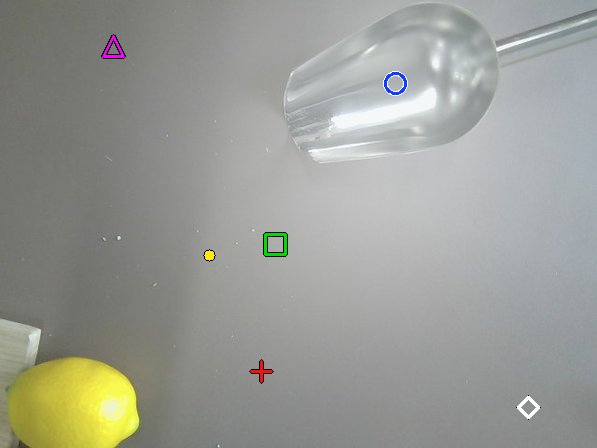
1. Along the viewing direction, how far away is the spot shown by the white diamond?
37.0 cm
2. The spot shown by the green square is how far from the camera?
34.1 cm
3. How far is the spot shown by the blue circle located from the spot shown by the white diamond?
29.5 cm
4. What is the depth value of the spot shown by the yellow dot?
33.9 cm
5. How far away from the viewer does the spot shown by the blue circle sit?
31.1 cm
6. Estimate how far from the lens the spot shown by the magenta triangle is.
31.8 cm
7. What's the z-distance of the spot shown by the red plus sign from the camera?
35.2 cm
